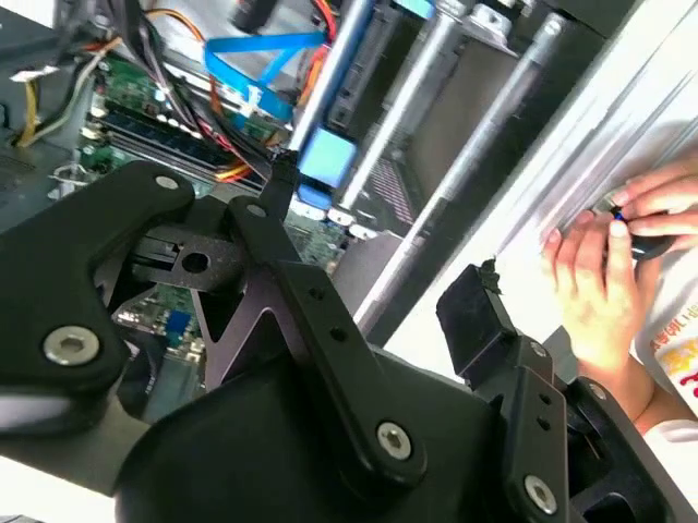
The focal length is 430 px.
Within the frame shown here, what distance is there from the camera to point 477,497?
69 mm

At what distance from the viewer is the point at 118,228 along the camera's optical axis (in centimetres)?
7.8

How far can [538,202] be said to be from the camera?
42.5 centimetres

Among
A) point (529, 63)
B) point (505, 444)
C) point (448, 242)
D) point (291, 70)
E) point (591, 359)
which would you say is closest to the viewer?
point (505, 444)

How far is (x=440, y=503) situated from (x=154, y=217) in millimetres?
73

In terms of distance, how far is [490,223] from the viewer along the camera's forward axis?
0.436 metres

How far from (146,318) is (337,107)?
329mm

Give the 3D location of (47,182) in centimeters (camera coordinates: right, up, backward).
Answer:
(-23.5, 6.0, -33.5)

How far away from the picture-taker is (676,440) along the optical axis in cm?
57.7

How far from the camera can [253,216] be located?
10.4 cm

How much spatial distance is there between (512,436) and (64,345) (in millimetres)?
73

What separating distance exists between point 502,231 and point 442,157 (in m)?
0.178

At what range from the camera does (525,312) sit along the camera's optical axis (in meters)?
0.506

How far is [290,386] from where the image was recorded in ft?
0.236

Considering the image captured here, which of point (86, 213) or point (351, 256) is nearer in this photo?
point (86, 213)

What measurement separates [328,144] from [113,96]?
0.216 m

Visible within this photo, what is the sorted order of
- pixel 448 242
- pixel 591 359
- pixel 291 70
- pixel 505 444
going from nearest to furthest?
pixel 505 444, pixel 448 242, pixel 291 70, pixel 591 359

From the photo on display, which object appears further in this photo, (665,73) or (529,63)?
(665,73)

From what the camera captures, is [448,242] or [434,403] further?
[448,242]

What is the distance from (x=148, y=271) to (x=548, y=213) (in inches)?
16.60

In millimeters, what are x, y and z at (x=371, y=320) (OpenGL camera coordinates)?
(15, -38, -270)

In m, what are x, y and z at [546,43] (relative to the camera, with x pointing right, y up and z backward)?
(0.089, 0.096, -0.190)

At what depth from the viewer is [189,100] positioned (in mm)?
288
